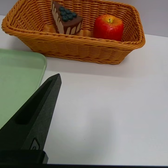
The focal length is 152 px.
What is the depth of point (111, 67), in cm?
39.0
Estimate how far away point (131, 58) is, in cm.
42.4
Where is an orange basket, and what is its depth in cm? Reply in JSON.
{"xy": [75, 46], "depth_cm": 32.6}
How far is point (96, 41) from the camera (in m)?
0.301
